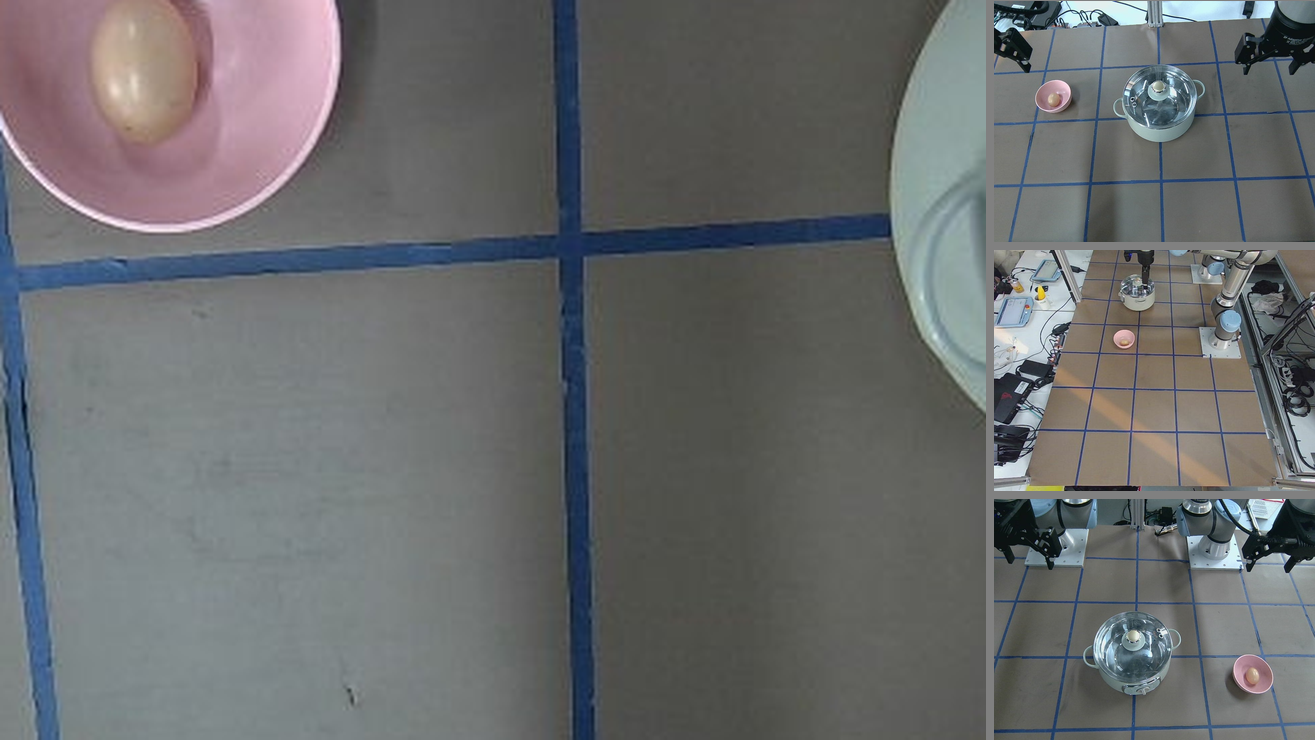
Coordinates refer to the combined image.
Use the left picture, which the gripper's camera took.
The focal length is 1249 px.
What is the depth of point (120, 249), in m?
0.53
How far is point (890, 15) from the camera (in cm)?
50.1
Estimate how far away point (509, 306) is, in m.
0.53
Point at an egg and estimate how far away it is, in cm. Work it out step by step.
Position in the image: (144, 60)
Edges: (89, 69), (198, 69)
Size in pixels = 198 - 89 = 109 px
True size ~ 4.3 cm
Depth = focal length * true size / size in pixels = 1249 * 4.3 / 109 = 49.3 cm
